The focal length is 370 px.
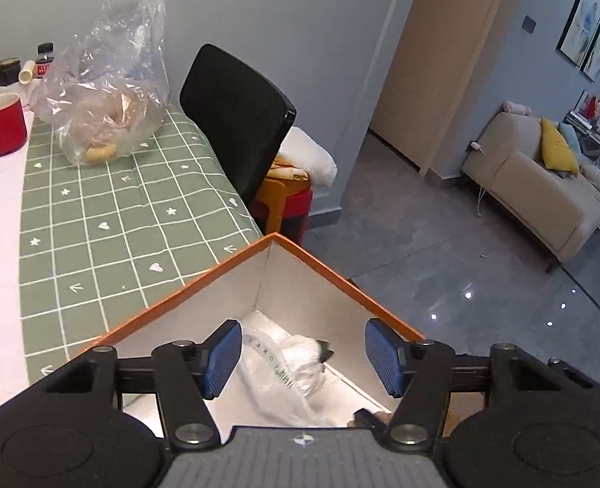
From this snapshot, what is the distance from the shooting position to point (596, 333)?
1.68m

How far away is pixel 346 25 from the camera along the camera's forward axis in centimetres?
105.8

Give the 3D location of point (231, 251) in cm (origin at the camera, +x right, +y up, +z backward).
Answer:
(-8.6, -0.9, -45.6)

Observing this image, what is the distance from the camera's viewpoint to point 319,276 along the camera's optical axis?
1.042ft

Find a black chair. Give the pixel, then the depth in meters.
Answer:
(236, 129), 0.615 meters

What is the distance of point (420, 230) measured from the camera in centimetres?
193.8

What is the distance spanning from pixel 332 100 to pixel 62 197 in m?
1.05

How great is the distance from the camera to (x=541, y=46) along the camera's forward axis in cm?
186.7

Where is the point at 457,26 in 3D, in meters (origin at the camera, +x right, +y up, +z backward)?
(0.999, 1.373, -1.864)

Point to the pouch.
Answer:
(267, 366)

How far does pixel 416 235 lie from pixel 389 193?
0.36 meters

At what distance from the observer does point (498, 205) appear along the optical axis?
2290 millimetres

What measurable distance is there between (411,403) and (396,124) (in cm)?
272.0

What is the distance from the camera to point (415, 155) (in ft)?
8.09

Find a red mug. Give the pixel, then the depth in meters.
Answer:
(3, 124), 0.446 meters

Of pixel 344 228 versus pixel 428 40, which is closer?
pixel 344 228

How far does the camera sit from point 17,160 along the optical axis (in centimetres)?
48.0

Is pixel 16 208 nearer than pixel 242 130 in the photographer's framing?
Yes

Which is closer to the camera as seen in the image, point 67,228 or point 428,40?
point 67,228

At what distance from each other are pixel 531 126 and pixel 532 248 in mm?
875
